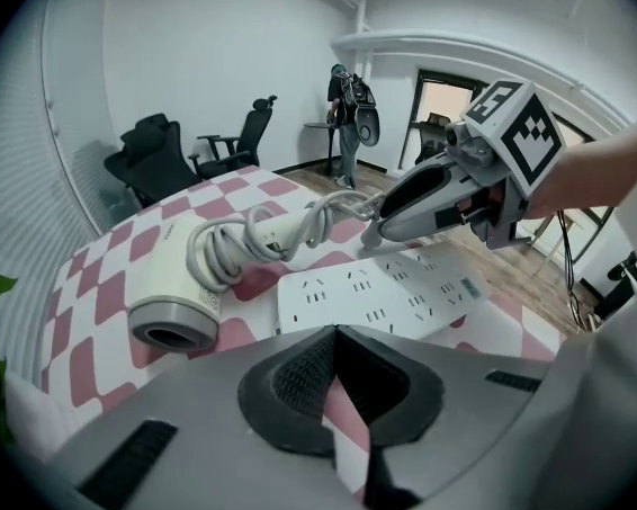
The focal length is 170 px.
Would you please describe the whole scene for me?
A table with a checked cloth holds a white power strip and a pale hair dryer with its cord coiled around it, while a hand-held gripper reaches in from the right. Behind the table are black office chairs against a white wall, and a person with a backpack stands further back in the room. Part of another gripper fills the bottom of the view.
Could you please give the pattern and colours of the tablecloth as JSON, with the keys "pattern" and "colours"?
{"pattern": "checked", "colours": ["pink", "white"]}
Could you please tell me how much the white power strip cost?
I'm afraid the photo doesn't show what the power strip cost, so I can't tell.
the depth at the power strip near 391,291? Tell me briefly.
Roughly 14.3 cm.
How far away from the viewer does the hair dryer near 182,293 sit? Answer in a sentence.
I'd say 10.4 cm.
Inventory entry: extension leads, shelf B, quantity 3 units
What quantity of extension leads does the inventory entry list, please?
3 units
